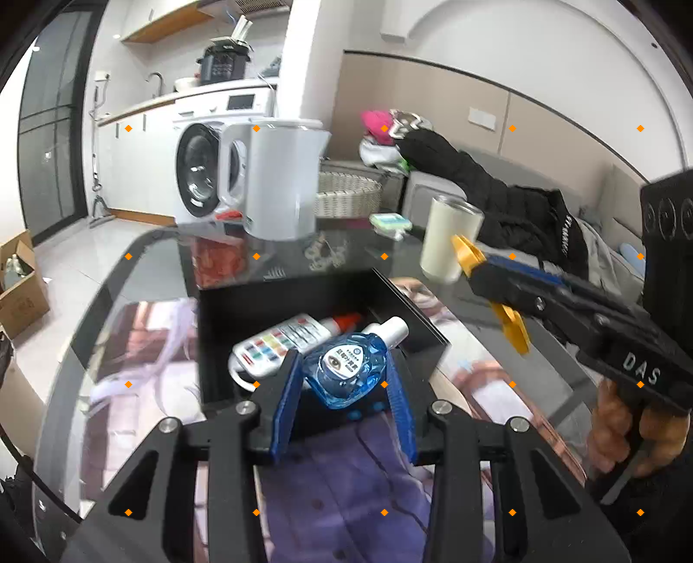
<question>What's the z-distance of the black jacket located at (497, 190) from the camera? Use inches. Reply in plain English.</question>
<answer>That's 41.1 in.</answer>
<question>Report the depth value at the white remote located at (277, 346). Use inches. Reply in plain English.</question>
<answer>Roughly 8.8 in.</answer>
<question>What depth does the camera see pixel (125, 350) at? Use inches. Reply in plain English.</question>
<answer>Approximately 8.2 in.</answer>
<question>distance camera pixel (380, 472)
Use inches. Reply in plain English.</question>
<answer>Approximately 6.4 in.</answer>
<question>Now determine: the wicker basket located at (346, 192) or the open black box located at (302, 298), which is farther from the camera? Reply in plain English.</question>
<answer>The wicker basket, it's more distant.</answer>
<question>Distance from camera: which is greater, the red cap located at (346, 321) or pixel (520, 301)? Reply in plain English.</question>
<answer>It would be the red cap located at (346, 321).</answer>
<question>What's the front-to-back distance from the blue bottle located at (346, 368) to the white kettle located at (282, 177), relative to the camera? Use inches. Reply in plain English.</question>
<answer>12.3 in more distance.</answer>
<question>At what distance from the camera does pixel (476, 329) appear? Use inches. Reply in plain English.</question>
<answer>Roughly 13.1 in.</answer>
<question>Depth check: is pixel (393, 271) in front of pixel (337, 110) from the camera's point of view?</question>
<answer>yes</answer>
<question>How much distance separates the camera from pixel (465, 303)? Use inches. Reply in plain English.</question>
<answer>Somewhere near 15.2 in.</answer>
